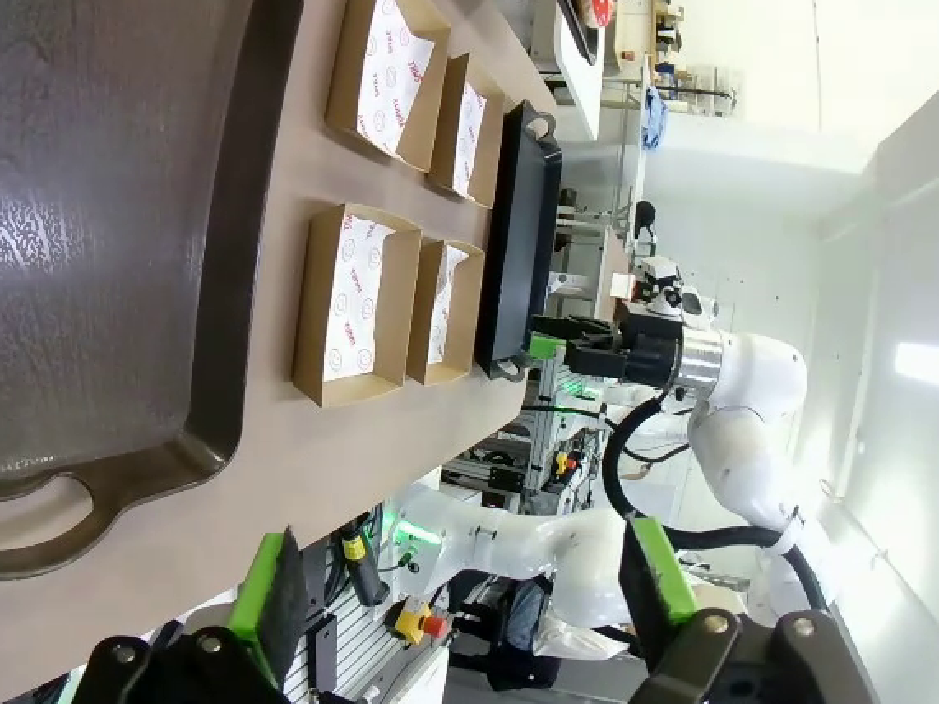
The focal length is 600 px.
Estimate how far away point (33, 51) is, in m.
0.180
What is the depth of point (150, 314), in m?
0.278
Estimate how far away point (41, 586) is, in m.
0.222
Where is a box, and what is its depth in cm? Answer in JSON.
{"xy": [400, 260], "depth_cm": 51.4}
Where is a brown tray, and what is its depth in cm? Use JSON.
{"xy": [111, 73], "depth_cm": 22.2}
